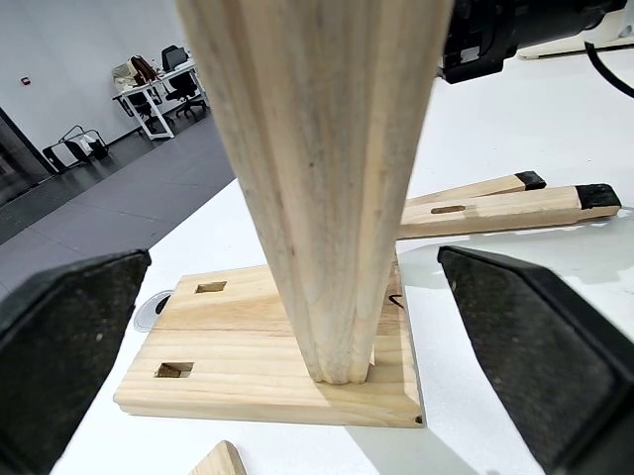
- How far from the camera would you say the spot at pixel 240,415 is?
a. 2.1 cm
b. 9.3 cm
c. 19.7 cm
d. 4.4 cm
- c.
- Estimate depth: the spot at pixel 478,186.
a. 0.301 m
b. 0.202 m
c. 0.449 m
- a.
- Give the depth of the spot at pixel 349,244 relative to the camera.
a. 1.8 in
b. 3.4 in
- b.
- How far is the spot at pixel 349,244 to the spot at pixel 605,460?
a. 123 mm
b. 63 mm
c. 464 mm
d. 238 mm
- b.
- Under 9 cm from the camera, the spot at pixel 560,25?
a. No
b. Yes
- a.
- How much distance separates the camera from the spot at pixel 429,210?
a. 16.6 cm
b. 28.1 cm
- b.
